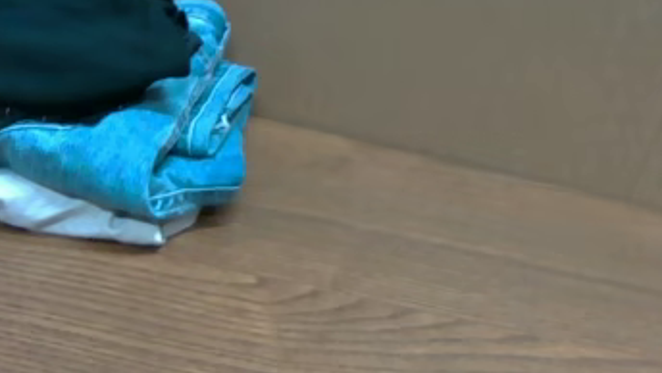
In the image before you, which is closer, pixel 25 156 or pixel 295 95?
pixel 25 156

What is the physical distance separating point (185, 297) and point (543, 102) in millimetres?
376

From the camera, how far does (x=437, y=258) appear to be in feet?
1.494

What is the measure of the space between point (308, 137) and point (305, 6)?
118mm

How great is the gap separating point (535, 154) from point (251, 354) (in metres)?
0.376

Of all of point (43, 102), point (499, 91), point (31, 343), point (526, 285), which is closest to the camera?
point (31, 343)

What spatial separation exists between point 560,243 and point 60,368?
37.8 cm

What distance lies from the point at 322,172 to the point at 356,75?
0.110 m

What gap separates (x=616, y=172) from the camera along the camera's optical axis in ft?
1.940

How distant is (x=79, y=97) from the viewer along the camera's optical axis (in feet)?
1.280

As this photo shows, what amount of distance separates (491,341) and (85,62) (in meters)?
0.295

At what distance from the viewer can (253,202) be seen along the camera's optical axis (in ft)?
1.596

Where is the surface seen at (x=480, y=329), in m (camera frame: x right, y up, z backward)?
(0.096, -0.092, -0.387)

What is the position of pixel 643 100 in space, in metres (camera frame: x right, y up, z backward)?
(0.290, 0.080, -0.556)

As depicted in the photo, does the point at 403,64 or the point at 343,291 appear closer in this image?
the point at 343,291

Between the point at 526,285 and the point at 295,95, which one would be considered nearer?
the point at 526,285

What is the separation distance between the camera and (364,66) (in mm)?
594

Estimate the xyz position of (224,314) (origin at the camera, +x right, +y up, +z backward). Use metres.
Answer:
(-0.061, -0.075, -0.368)

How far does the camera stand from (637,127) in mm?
569

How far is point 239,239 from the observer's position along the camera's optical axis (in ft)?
1.438

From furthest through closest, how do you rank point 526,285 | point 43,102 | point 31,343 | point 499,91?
point 499,91 → point 526,285 → point 43,102 → point 31,343

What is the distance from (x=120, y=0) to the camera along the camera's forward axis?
0.422 m

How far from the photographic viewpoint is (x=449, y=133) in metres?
0.606
